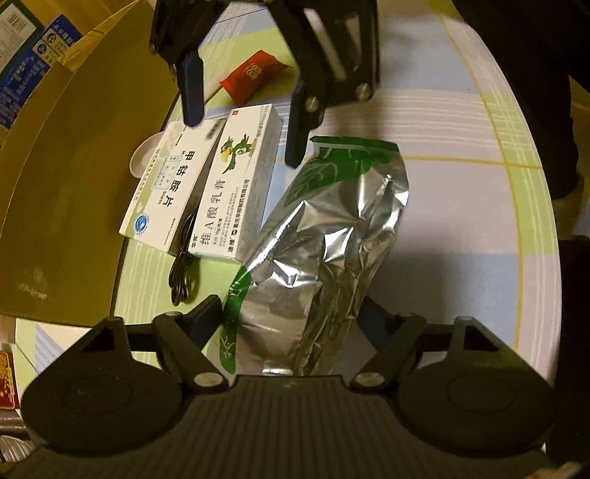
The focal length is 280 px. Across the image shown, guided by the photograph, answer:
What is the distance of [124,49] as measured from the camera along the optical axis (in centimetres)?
18.7

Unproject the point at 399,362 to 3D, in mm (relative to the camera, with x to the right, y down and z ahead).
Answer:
(30, 35, 66)

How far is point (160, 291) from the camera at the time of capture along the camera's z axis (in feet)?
0.69

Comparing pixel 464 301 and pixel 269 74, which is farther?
pixel 269 74

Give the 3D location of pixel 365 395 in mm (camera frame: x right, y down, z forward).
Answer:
(18, 37, 55)

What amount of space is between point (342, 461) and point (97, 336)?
81mm

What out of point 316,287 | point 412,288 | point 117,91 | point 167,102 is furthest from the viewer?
point 167,102

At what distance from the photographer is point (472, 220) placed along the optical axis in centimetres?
15.8

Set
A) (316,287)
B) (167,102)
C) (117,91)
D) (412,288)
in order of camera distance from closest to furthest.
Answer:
(316,287)
(412,288)
(117,91)
(167,102)

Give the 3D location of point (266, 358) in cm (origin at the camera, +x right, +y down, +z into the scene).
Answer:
(-1.1, 5.5, 11.6)

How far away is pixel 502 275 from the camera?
0.465 ft

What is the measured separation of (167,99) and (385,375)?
32.9 centimetres

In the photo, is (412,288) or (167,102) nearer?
(412,288)

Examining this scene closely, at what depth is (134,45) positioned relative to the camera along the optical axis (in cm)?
19.8

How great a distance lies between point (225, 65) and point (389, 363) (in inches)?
13.47

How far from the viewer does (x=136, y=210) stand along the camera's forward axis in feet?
0.70

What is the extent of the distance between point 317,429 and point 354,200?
11.0 centimetres

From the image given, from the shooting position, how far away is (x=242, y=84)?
239 mm

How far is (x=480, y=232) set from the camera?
0.15 m

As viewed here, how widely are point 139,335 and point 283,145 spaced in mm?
183

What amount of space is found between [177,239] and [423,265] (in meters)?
0.17

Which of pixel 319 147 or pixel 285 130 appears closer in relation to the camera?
pixel 319 147

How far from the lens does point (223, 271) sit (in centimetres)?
19.9
